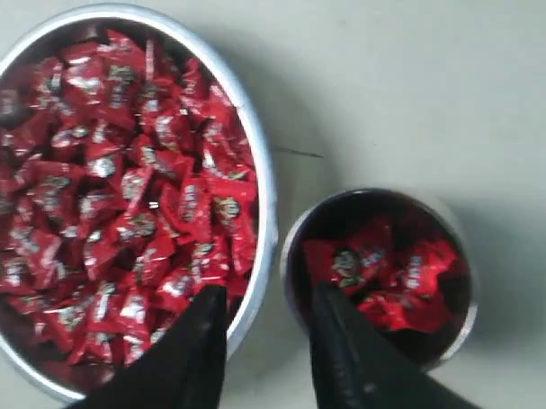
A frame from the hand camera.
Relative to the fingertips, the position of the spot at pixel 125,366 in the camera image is lower.
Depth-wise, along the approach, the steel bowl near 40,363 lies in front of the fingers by 4.8 inches.
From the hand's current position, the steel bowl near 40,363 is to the left.
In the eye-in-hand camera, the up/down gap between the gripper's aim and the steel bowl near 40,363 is 4.7 inches down.
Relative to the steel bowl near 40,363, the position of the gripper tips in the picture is higher.
